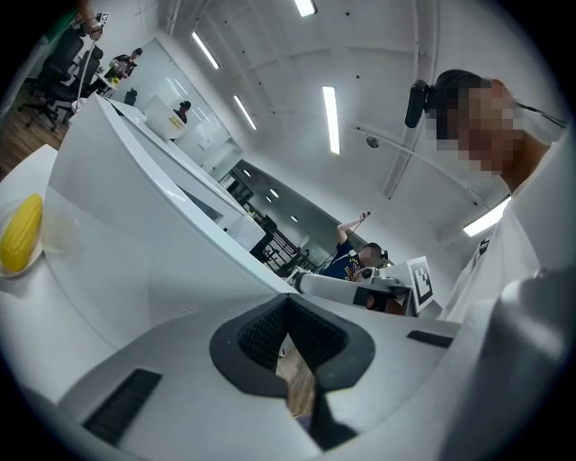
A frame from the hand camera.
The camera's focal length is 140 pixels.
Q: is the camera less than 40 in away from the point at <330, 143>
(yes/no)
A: no
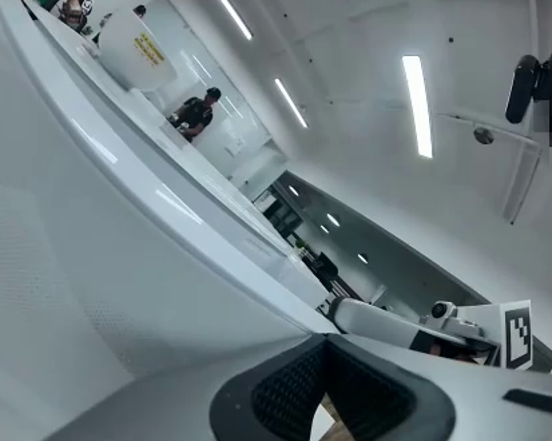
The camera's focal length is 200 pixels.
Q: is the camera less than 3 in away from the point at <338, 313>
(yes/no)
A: no
